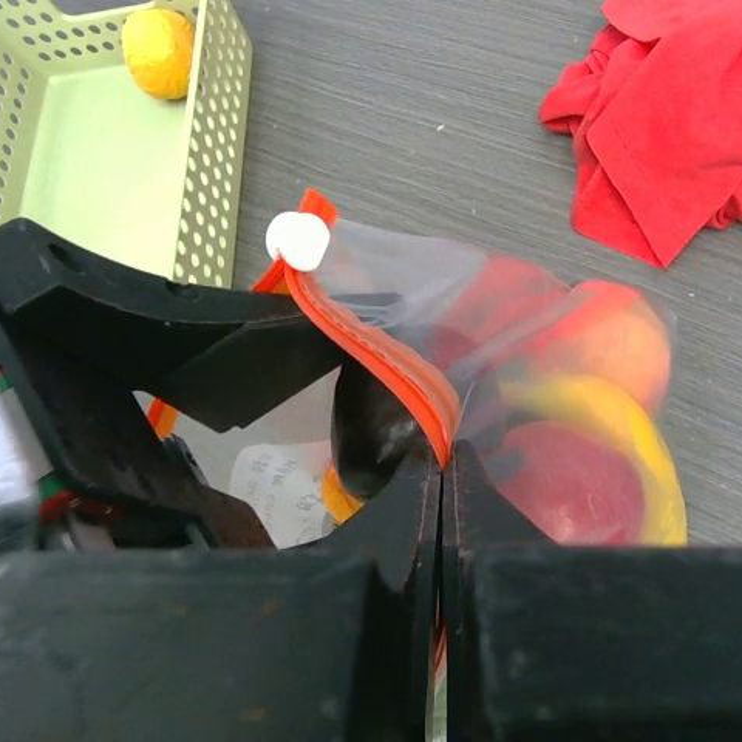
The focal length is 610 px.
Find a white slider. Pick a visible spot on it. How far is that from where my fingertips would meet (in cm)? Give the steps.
Where the fingertips would meet: pixel (442, 451), depth ≈ 14.9 cm
White slider: pixel (299, 235), depth ≈ 16.2 cm
Forward = object depth - fingertip depth = 16.2 - 14.9 = 1.3 cm
Right of the fingertips ≈ -3.8 cm
Down from the fingertips ≈ -5.6 cm
Total distance = sqrt(forward^2 + right^2 + down^2) = sqrt(1.3^2 + (-3.8)^2 + (-5.6)^2) = 6.9 cm
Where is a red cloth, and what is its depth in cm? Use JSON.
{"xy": [711, 112], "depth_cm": 32.4}
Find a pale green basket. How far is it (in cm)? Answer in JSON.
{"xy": [130, 173], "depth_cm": 47.6}
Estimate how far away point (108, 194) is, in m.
0.47
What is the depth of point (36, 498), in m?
0.10
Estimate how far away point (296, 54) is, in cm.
48.8
